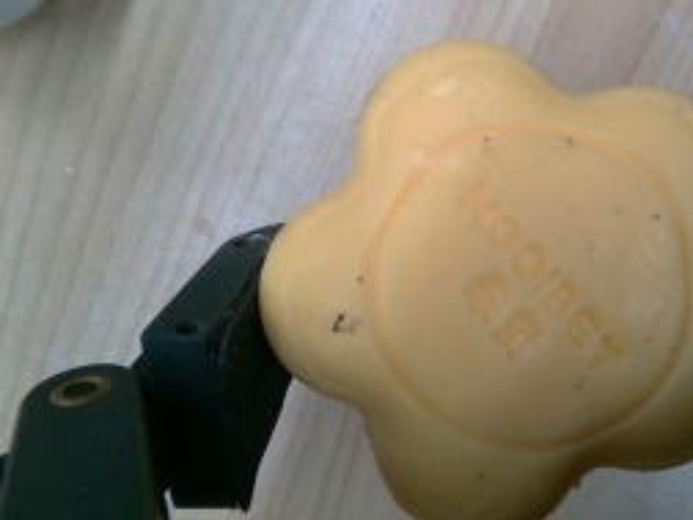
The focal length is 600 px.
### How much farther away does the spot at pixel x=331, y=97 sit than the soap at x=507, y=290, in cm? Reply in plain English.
By about 6.1 cm.

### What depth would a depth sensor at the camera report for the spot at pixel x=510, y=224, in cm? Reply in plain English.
It's about 6.1 cm away.

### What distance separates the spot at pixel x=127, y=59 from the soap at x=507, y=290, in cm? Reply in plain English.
It's about 10.2 cm.

